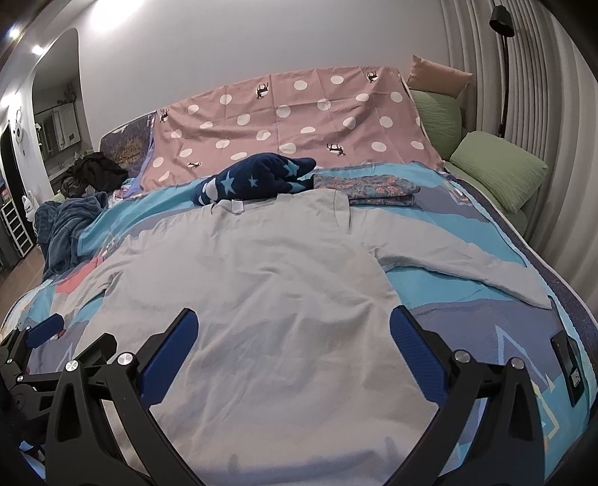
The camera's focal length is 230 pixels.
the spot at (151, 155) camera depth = 101.3cm
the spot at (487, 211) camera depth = 49.6cm
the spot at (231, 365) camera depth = 18.9cm
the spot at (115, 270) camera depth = 31.9cm
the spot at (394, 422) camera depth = 12.6cm
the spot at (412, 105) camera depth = 92.5cm
